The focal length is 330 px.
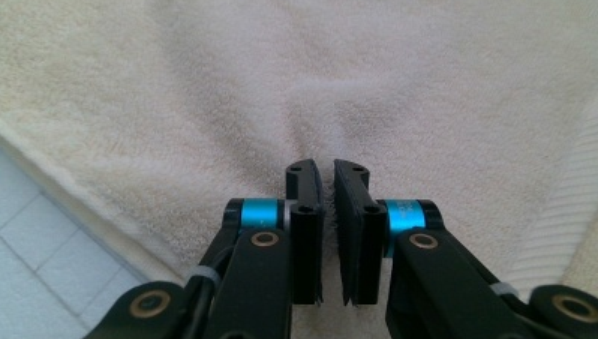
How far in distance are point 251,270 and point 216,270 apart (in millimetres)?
11

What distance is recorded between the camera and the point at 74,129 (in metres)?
0.137

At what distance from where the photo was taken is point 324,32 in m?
0.163

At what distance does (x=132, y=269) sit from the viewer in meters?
0.111

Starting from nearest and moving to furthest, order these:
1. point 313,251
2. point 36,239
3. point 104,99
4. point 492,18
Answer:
point 313,251 < point 36,239 < point 104,99 < point 492,18

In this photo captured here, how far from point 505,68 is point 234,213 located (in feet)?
0.498

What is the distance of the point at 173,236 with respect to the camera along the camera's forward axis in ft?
0.323

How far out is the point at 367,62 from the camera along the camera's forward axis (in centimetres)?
15.5

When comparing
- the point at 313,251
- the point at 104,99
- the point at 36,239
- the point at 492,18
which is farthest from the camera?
the point at 492,18

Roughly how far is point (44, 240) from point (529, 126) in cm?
20.3

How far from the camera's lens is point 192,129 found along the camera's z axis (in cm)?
12.7

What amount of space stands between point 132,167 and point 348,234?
8.4cm

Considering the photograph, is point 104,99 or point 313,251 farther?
point 104,99

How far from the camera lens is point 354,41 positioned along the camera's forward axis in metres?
0.162

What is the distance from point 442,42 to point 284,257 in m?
0.149

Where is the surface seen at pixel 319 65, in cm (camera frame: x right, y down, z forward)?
(1.0, -4.9, 15.3)

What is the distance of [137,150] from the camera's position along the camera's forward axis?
11.9 centimetres

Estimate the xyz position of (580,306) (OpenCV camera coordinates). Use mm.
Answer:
(49, 24, 57)

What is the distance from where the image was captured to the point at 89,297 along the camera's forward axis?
10.7cm

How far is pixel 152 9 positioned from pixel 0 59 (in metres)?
0.074

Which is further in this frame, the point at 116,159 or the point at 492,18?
the point at 492,18

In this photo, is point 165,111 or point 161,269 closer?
point 161,269

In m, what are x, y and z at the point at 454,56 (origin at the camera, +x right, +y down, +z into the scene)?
(0.077, -0.056, 0.162)
